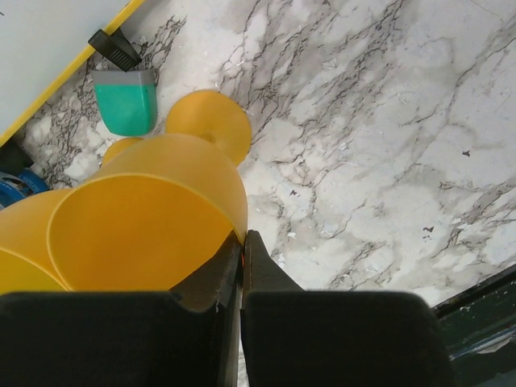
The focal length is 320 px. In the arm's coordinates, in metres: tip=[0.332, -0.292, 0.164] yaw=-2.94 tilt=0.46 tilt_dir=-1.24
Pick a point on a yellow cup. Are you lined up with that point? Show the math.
Yellow cup: pixel (27, 270)
Where the gripper would land: (264, 152)
Error right in the picture ≈ -0.133 m
Error up in the picture ≈ -0.037 m
Picture right, in the arm's axes = (cos(yaw), sin(yaw)) = (cos(-2.94), sin(-2.94)) = (-0.980, -0.200)
Picture up, in the arm's axes = (-sin(yaw), cos(yaw)) = (0.200, -0.980)
Move = error right · picture right + error up · picture up = -0.133 · (-0.980, -0.200) + (-0.037) · (0.200, -0.980) = (0.123, 0.063) m
Goal = tip + move = (0.332, -0.292) + (0.123, 0.063) = (0.455, -0.229) m
Distance to move = √(0.123² + 0.063²) = 0.138 m
Lined up (within 0.02 m)? 0.138 ≥ 0.02, so no
